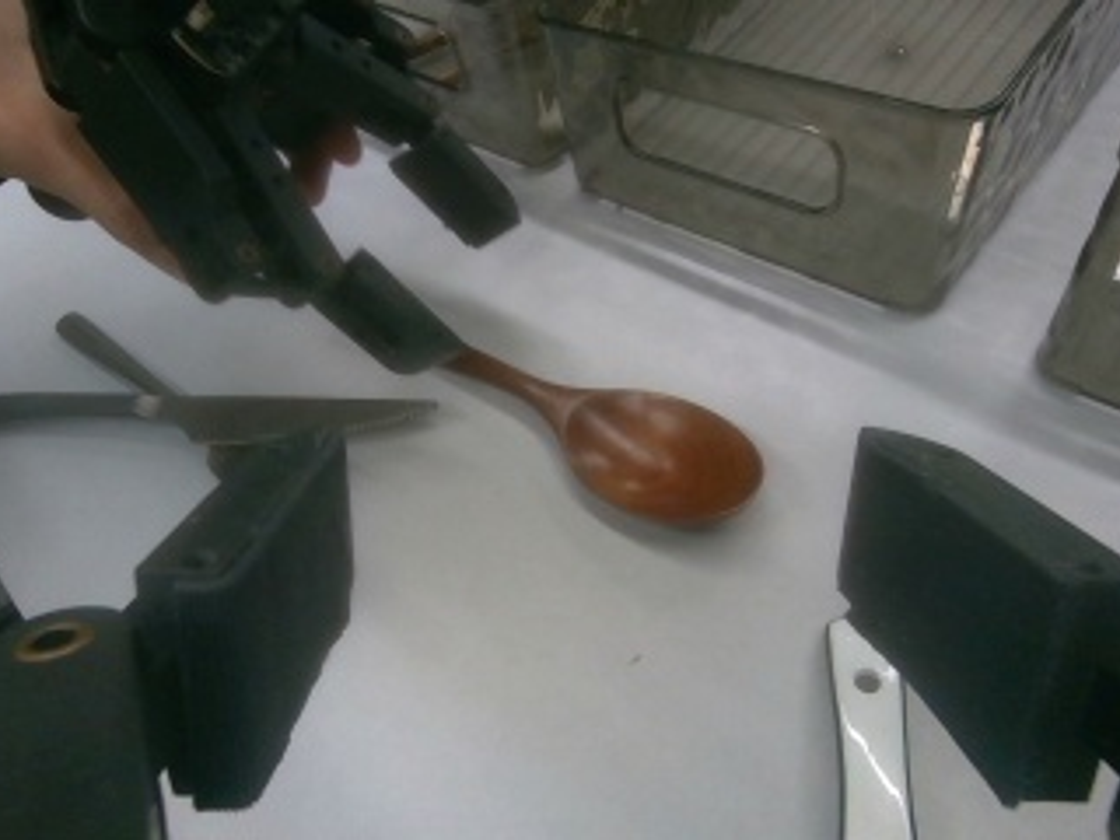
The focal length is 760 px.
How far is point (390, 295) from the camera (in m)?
0.205
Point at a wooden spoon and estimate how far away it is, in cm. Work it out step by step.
Position in the image: (659, 456)
Edge pixels: (584, 482), (615, 389)
Span in pixels = √((615 - 584)² + (482 - 389)²) = 98 px
Real span ≈ 3.1 cm
Distance = focal length × real span / span in pixels = 760 × 3.1 / 98 = 24.0 cm
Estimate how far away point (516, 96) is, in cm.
30.4
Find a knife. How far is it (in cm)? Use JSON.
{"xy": [225, 421], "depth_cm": 28.4}
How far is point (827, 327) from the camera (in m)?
0.253
